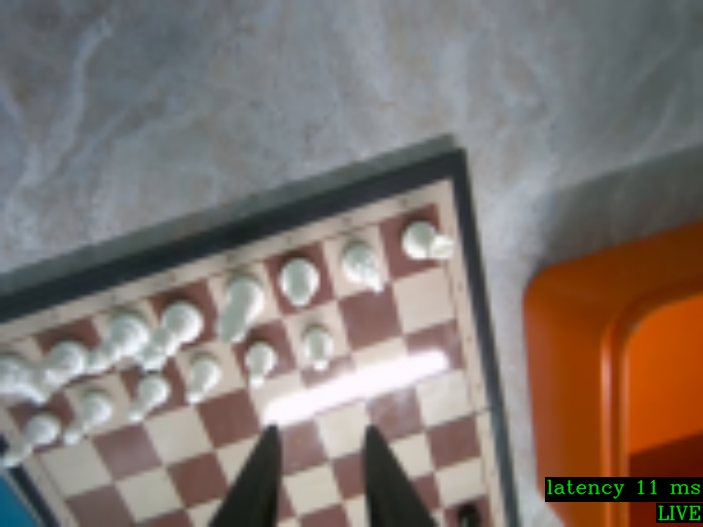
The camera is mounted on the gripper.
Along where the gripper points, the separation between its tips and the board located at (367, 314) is 7 centimeters.
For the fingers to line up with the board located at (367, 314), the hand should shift 3 centimeters right.
